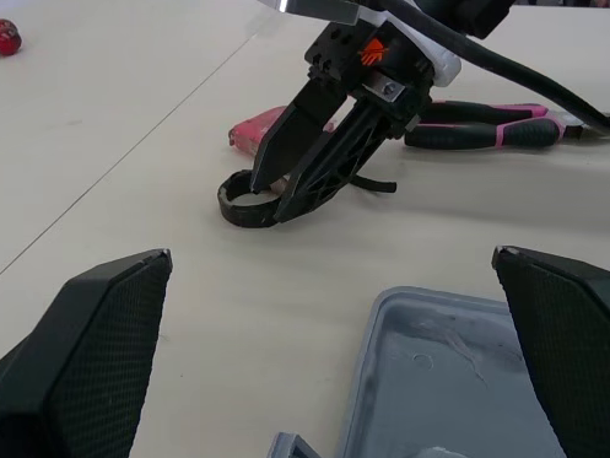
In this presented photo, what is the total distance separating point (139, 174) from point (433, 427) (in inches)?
9.79

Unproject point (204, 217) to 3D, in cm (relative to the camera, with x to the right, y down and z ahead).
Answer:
(-6.0, -0.7, 28.4)

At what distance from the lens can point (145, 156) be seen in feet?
1.143

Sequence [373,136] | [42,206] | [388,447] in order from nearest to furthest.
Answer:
[388,447]
[373,136]
[42,206]

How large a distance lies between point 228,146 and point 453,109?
0.534 ft

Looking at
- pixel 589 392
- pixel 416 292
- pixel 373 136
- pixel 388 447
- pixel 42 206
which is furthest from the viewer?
pixel 42 206

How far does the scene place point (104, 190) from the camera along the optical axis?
0.317 meters

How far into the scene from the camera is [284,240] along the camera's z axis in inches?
10.30

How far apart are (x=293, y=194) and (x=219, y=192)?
55 millimetres

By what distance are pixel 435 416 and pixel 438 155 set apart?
19.4 cm

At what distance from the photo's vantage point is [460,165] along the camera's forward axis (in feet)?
1.027

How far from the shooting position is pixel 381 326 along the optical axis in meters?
0.206

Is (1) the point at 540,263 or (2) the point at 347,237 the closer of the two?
(1) the point at 540,263

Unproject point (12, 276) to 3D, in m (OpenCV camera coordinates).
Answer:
(-0.159, 0.026, 0.259)

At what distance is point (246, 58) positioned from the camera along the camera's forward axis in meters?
0.488

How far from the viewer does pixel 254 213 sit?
0.268 meters

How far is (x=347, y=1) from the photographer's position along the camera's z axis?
19.6 centimetres

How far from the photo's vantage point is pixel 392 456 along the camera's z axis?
16.2 cm

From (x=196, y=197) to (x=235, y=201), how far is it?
2.7 centimetres

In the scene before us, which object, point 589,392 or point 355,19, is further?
point 355,19

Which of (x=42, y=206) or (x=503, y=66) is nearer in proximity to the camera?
(x=503, y=66)

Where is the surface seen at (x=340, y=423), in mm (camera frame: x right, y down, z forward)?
(13, 72, 180)

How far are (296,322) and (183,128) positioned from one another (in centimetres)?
22.1
